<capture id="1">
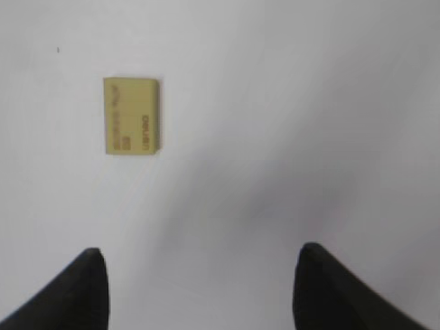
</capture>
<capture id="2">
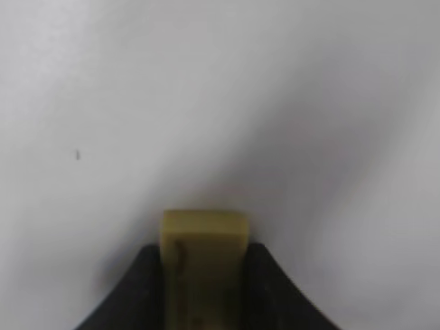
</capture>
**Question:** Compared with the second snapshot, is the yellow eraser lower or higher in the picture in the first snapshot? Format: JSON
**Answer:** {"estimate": "higher"}

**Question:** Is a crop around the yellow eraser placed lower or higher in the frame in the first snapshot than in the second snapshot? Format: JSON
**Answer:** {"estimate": "higher"}

